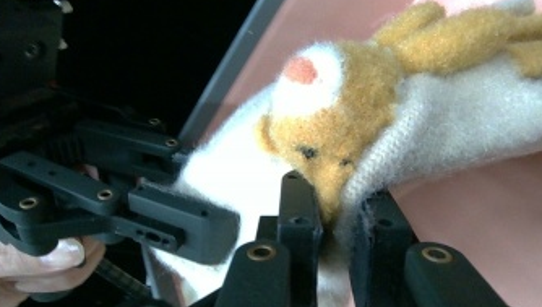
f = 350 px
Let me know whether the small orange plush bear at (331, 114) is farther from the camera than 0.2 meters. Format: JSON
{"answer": false}

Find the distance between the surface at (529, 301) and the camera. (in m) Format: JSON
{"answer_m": 0.134}

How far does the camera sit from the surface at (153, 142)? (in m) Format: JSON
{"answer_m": 0.167}

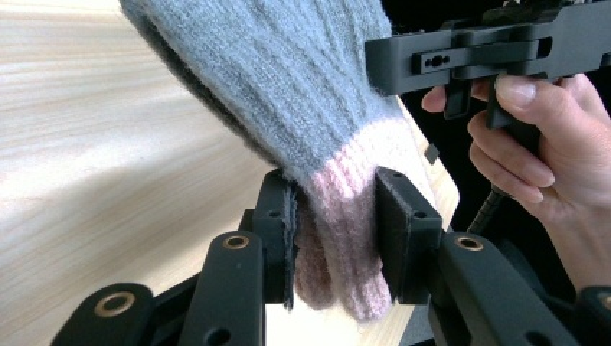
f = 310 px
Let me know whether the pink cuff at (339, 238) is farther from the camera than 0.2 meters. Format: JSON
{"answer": false}

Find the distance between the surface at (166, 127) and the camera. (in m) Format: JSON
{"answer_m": 0.217}

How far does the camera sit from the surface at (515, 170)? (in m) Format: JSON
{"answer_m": 0.177}

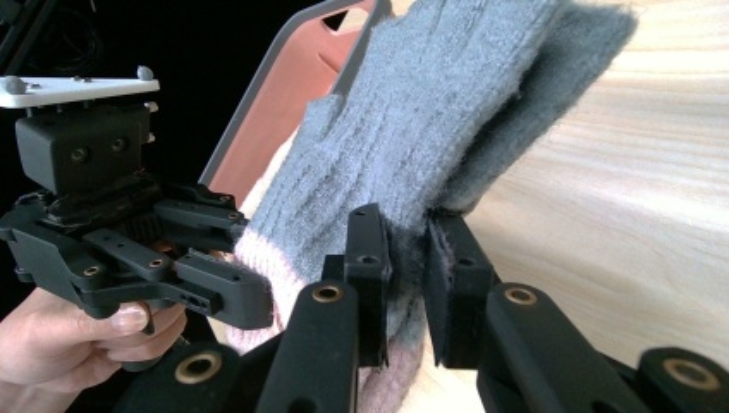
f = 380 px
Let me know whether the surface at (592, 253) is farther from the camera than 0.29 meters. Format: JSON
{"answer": false}

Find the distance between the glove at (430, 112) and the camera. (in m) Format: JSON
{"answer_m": 0.098}

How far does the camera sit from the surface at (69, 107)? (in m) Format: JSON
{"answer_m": 0.172}

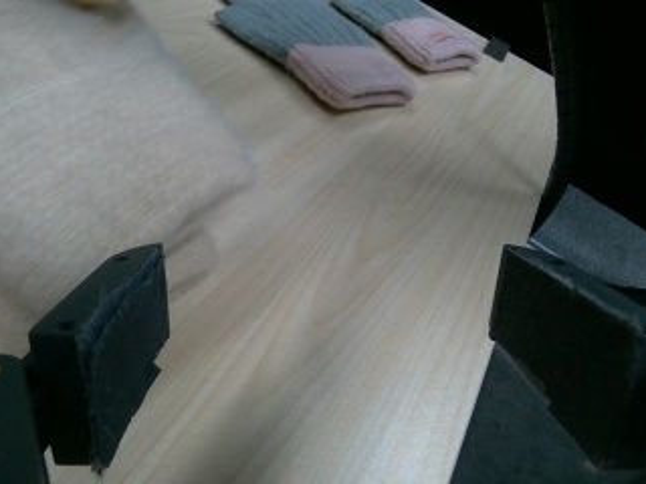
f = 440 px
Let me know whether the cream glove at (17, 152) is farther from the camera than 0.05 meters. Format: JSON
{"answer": true}

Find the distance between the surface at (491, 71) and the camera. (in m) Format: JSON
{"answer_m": 0.390}

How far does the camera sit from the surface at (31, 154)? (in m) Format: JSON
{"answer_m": 0.119}

